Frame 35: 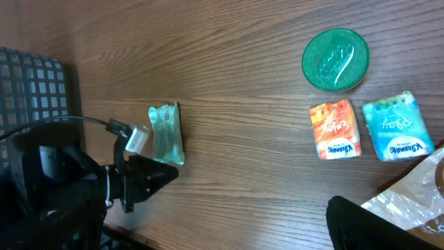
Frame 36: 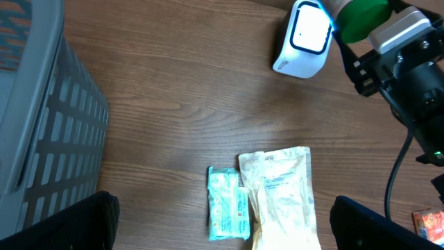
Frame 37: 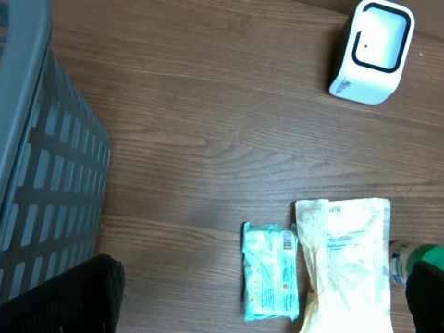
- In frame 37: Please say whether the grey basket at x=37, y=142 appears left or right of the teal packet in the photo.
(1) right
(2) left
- 2
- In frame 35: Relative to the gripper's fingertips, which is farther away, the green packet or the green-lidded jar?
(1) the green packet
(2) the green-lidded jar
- 1
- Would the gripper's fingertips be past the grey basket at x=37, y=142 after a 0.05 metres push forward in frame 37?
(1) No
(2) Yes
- 1
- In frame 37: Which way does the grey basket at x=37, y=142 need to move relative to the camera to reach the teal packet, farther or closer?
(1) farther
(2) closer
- 1
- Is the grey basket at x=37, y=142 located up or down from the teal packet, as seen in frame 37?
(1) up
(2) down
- 1
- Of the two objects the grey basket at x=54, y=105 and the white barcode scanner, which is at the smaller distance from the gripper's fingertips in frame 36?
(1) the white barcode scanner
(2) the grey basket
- 2
